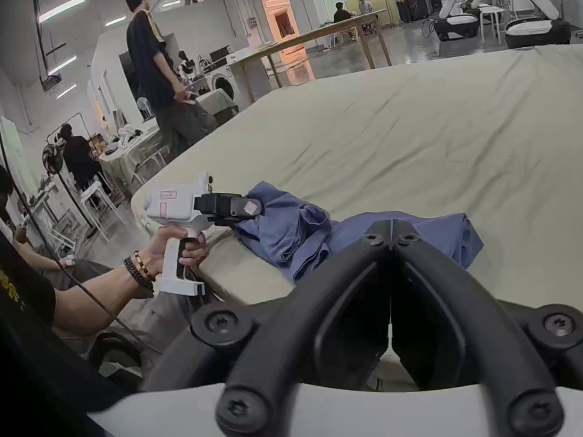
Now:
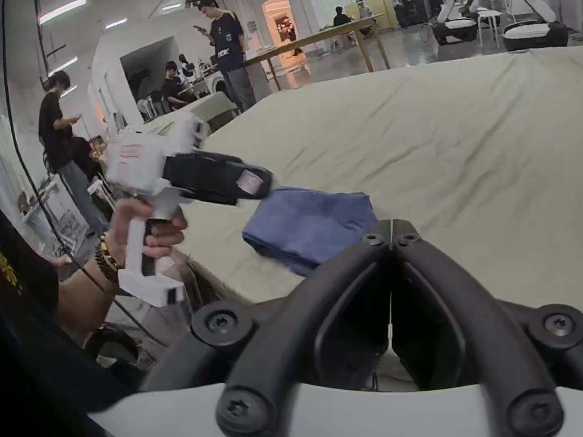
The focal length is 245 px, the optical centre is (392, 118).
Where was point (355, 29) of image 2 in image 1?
[357, 25]
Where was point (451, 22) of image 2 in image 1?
[453, 18]
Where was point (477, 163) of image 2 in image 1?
[486, 164]
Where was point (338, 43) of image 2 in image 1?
[339, 39]
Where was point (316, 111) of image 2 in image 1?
[318, 109]
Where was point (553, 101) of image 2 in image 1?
[561, 100]
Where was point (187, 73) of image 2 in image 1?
[187, 70]
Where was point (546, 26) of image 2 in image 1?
[548, 23]
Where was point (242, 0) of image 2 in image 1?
out of view
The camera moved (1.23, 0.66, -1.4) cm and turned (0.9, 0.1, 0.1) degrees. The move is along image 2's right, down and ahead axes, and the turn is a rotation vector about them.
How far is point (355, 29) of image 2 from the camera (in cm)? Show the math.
Match in image 1: (357, 25)
Lens distortion: small
Without the rotation = (357, 25) rotated by (-0.9, -0.1, -0.1) degrees = (357, 29)
Parallax in x = 357 - 355 = 2 px, too small to triangulate
Depth by eye ≈ 202.6 cm
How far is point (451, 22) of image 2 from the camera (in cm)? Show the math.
Match in image 1: (453, 18)
Lens distortion: too large to triangulate
Depth by eye ≈ 362.5 cm
